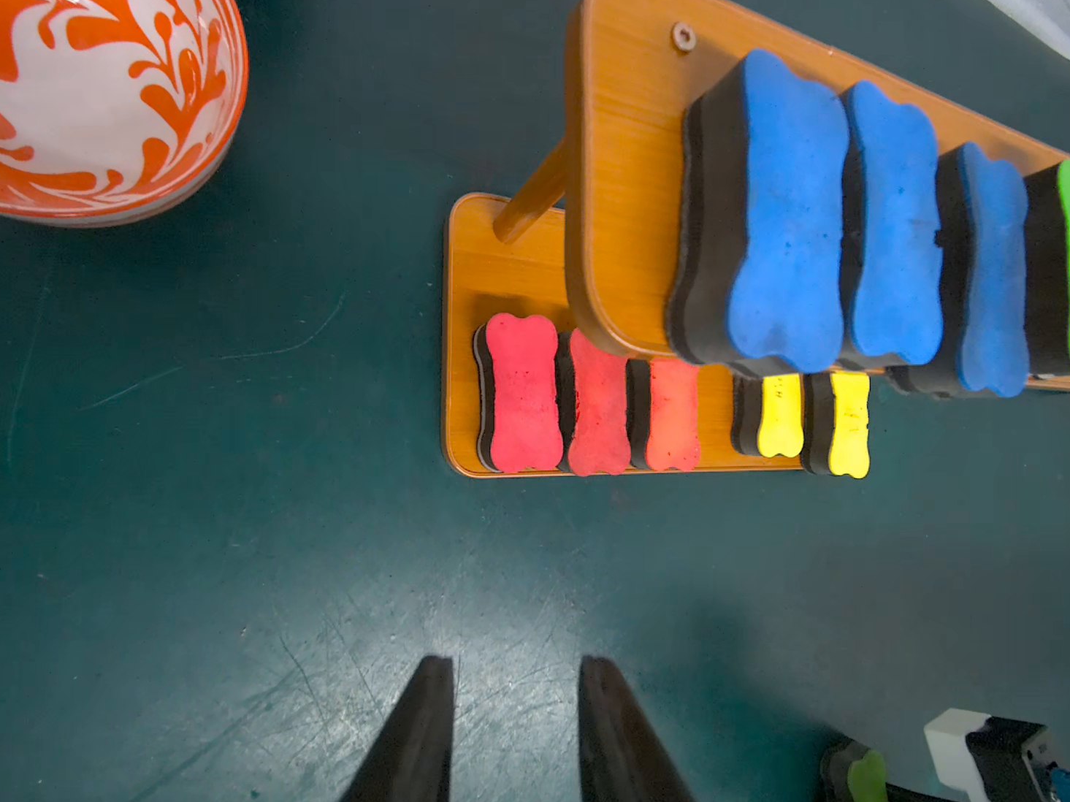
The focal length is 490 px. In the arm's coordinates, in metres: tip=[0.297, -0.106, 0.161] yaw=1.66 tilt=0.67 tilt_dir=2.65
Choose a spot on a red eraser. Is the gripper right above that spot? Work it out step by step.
Red eraser: pixel (513, 345)
Where the gripper would land: (393, 549)
Offset right in the picture ~ 0.050 m
Offset up in the picture ~ 0.090 m
Picture right, in the arm's axes = (cos(yaw), sin(yaw)) = (cos(1.66), sin(1.66)) = (-0.089, 0.996)
Picture up, in the arm's axes = (-sin(yaw), cos(yaw)) = (-0.996, -0.089)
Move = offset right * picture right + offset up * picture up = 0.050 * (-0.089, 0.996) + 0.090 * (-0.996, -0.089) = (-0.094, 0.042) m
Target = tip + move = (0.297, -0.106) + (-0.094, 0.042) = (0.203, -0.064) m
Distance to move = sqrt((-0.094)**2 + 0.042**2) = 0.103 m
Lined up (within 0.02 m)? 0.103 >= 0.02, so no
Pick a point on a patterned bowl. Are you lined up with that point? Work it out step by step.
Patterned bowl: pixel (55, 105)
Where the gripper would land: (393, 549)
Offset right in the picture ~ -0.128 m
Offset up in the picture ~ 0.163 m
Picture right, in the arm's axes = (cos(yaw), sin(yaw)) = (cos(1.66), sin(1.66)) = (-0.089, 0.996)
Picture up, in the arm's axes = (-sin(yaw), cos(yaw)) = (-0.996, -0.089)
Move = offset right * picture right + offset up * picture up = -0.128 * (-0.089, 0.996) + 0.163 * (-0.996, -0.089) = (-0.151, -0.142) m
Target = tip + move = (0.297, -0.106) + (-0.151, -0.142) = (0.146, -0.248) m
Distance to move = sqrt((-0.151)**2 + (-0.142)**2) = 0.207 m
Lined up (within 0.02 m)? 0.207 >= 0.02, so no
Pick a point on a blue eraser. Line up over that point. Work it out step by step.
Blue eraser: pixel (893, 303)
Where the gripper would land: (393, 549)
Offset right in the picture ~ 0.100 m
Offset up in the picture ~ 0.078 m
Picture right, in the arm's axes = (cos(yaw), sin(yaw)) = (cos(1.66), sin(1.66)) = (-0.089, 0.996)
Picture up, in the arm's axes = (-sin(yaw), cos(yaw)) = (-0.996, -0.089)
Move = offset right * picture right + offset up * picture up = 0.100 * (-0.089, 0.996) + 0.078 * (-0.996, -0.089) = (-0.087, 0.093) m
Target = tip + move = (0.297, -0.106) + (-0.087, 0.093) = (0.210, -0.013) m
Distance to move = sqrt((-0.087)**2 + 0.093**2) = 0.127 m
Lined up before the move (within 0.02 m)? 0.127 >= 0.02, so no
